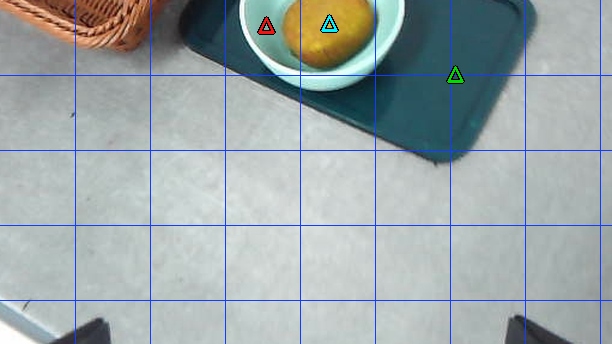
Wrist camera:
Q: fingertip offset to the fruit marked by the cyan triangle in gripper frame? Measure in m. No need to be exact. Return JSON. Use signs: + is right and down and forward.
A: {"right_m": 0.02, "down_m": -0.05, "forward_m": 0.32}
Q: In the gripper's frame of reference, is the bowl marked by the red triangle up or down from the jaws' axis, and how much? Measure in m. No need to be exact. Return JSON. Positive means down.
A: {"down_m": -0.05}
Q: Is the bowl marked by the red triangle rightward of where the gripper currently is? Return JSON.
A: {"answer": false}
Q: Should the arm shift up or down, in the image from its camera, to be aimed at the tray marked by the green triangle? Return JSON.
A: {"answer": "up"}
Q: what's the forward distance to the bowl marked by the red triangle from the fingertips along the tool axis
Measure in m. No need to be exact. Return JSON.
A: {"answer_m": 0.34}
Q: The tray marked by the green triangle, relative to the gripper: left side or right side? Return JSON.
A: {"answer": "right"}
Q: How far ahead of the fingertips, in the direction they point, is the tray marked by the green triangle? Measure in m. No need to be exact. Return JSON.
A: {"answer_m": 0.34}
